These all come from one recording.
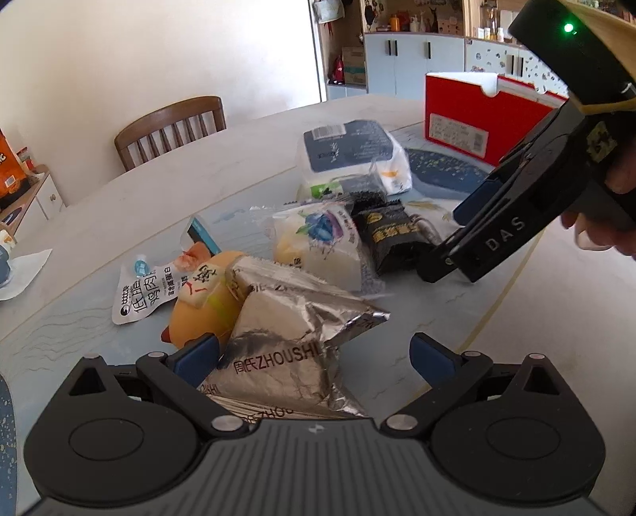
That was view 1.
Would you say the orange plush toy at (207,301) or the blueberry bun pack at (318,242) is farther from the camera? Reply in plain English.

Between the orange plush toy at (207,301) and the blueberry bun pack at (318,242), the greater distance from the camera belongs to the blueberry bun pack.

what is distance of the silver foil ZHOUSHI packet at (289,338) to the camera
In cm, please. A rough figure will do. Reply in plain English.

Looking through the camera, the silver foil ZHOUSHI packet at (289,338) is about 12 centimetres away.

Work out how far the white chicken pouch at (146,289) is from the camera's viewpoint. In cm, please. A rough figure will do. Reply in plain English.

The white chicken pouch at (146,289) lies at roughly 21 centimetres from the camera.

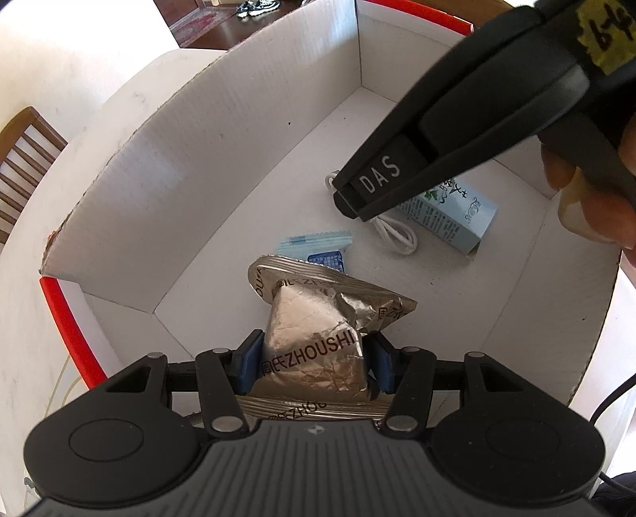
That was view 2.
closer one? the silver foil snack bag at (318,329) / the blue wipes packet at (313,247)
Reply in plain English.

For the silver foil snack bag at (318,329) versus the blue wipes packet at (313,247), closer to the camera is the silver foil snack bag.

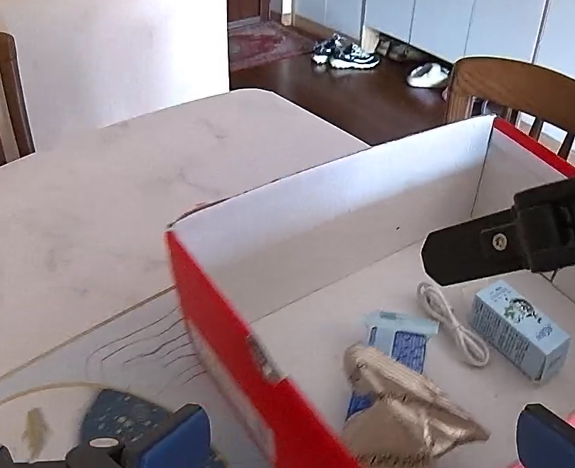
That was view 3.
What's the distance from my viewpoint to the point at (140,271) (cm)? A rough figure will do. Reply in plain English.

Seen from the camera, the point at (140,271) lies at a depth of 42 centimetres.

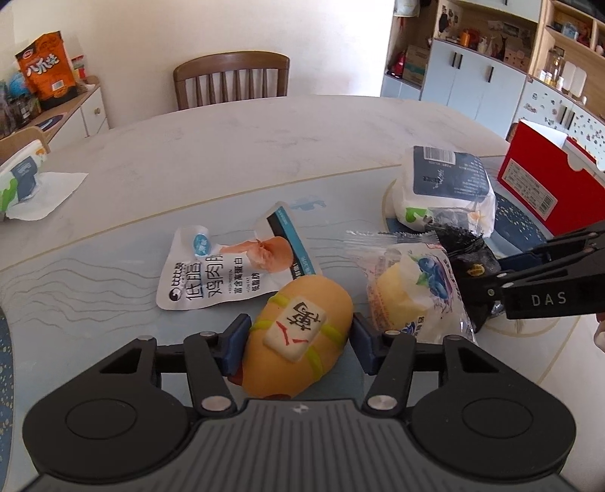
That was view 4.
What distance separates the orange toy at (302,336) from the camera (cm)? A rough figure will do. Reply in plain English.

The distance between the lens and the orange toy at (302,336) is 12 centimetres.

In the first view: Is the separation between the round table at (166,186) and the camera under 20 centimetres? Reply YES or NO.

NO

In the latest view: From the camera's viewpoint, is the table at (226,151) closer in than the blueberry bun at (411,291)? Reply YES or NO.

NO

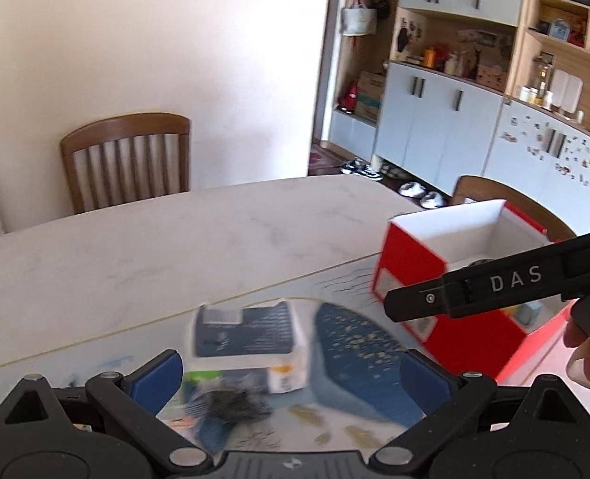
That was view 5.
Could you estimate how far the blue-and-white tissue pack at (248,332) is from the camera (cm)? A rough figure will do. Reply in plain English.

The blue-and-white tissue pack at (248,332) sits 30 centimetres from the camera.

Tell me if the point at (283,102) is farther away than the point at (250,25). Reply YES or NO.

YES

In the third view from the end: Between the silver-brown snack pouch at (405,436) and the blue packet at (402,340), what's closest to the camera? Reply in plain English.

In the comparison between the silver-brown snack pouch at (405,436) and the blue packet at (402,340), the closer to the camera is the silver-brown snack pouch.

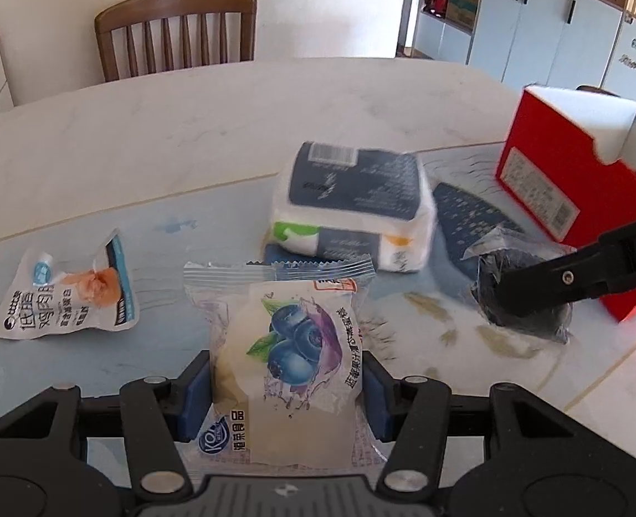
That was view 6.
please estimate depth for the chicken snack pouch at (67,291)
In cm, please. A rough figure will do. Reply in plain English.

The chicken snack pouch at (67,291) appears at a camera distance of 23 centimetres.

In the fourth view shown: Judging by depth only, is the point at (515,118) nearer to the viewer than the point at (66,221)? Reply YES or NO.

NO

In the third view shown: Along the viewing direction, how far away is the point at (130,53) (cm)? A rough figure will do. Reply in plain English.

Looking through the camera, the point at (130,53) is about 121 centimetres away.

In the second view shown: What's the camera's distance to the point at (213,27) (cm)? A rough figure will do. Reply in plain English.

From where the picture was taken, the point at (213,27) is about 166 centimetres away.

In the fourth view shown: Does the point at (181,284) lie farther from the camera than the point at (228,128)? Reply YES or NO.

NO

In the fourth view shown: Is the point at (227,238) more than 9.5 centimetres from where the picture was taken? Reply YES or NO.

YES

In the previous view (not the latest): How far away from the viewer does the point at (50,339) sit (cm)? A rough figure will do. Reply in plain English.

The camera is separated from the point at (50,339) by 32 centimetres.

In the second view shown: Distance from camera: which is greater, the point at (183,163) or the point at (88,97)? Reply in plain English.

Between the point at (183,163) and the point at (88,97), the greater distance from the camera belongs to the point at (88,97).

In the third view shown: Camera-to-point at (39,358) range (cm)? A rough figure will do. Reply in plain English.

Looking through the camera, the point at (39,358) is about 35 centimetres away.

